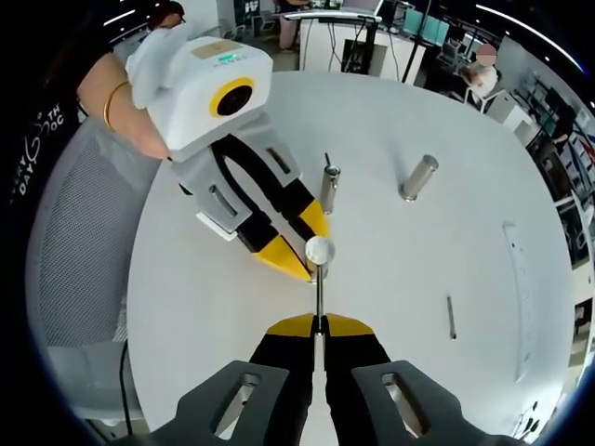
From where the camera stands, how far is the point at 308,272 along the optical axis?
14.5 cm

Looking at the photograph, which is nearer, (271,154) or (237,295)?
(271,154)

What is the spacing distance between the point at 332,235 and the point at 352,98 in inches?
11.41

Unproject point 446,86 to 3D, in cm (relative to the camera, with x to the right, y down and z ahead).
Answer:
(150.3, -155.0, 135.1)

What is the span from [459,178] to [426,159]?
5.84 inches

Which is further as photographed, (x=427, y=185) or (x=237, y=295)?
(x=427, y=185)

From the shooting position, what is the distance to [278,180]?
0.463ft

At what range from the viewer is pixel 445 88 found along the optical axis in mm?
1372

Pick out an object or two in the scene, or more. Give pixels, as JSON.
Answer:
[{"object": "cotter pin", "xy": [318, 293]}]

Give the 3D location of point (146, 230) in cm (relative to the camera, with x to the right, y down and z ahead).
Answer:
(-21.3, 0.5, 19.1)

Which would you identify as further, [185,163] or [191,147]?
[185,163]

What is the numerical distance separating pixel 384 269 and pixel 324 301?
6.8 cm

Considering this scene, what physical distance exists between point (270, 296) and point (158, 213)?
0.604ft

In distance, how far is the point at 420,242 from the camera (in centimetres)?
20.0

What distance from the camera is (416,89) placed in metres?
0.39

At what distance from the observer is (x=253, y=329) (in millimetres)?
158

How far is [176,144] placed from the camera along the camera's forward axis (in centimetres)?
6.7

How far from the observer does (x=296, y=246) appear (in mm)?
192
